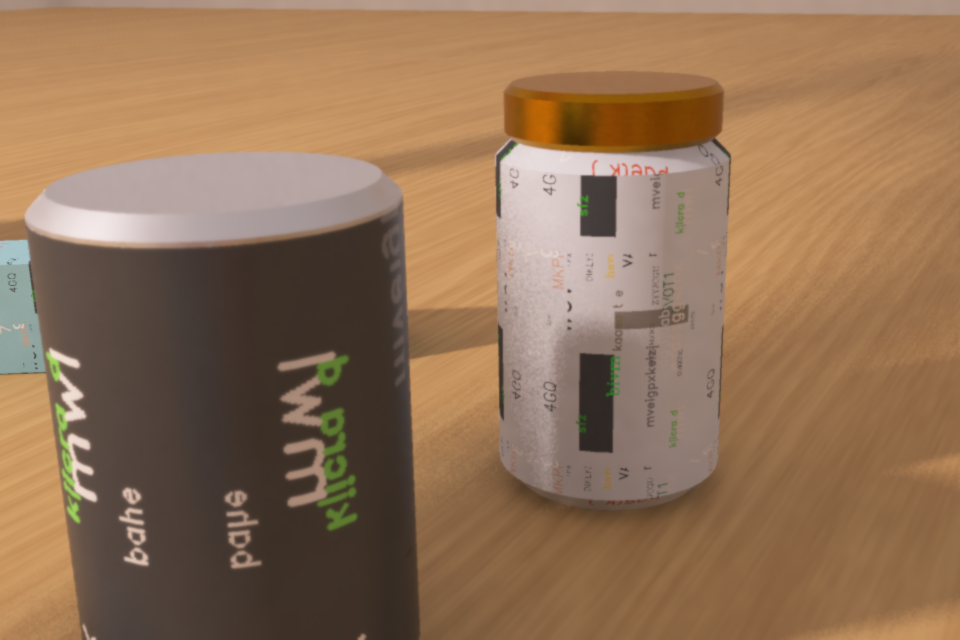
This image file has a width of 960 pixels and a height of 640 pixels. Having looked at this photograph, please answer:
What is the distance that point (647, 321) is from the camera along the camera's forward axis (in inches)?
12.43

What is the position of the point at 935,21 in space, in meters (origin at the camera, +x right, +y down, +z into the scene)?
(0.854, -0.560, 2.233)

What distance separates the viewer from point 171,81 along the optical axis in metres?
1.473

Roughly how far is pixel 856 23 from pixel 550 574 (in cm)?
212.9

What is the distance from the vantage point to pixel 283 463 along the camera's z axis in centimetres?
22.1

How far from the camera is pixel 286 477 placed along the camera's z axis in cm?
22.2

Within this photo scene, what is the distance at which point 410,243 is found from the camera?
2.121ft

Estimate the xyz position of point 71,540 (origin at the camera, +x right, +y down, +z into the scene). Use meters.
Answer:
(-0.083, 0.045, 0.242)

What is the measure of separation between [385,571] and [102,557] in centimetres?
5.6

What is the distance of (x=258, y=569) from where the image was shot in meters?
0.225

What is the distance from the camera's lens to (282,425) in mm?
219

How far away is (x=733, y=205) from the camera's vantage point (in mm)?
723

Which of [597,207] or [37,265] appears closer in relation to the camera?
[37,265]

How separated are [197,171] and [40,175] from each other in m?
0.676

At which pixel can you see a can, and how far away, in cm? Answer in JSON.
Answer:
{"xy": [231, 396], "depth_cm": 21.4}

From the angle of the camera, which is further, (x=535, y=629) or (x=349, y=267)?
(x=535, y=629)

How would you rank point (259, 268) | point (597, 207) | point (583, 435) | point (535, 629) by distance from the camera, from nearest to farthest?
point (259, 268) → point (535, 629) → point (597, 207) → point (583, 435)

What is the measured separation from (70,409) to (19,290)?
0.243m
